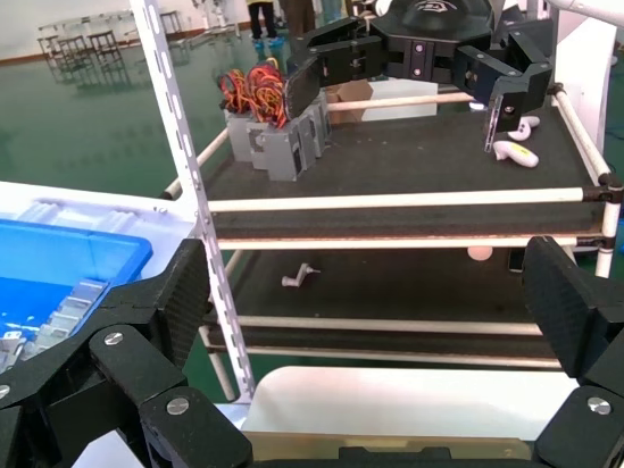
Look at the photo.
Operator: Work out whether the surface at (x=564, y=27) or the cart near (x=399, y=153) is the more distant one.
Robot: Looks like the surface at (x=564, y=27).
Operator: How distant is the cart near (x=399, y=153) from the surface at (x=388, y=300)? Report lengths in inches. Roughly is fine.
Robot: About 17 inches, straight-line.
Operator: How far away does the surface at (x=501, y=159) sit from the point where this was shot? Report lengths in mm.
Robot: I'd estimate 1258 millimeters.
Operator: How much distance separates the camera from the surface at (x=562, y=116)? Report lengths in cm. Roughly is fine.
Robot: Looks like 142 centimeters.
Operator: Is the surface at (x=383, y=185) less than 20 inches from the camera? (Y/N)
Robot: N
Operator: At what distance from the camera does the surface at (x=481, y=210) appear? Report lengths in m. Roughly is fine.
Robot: 1.07 meters, roughly.
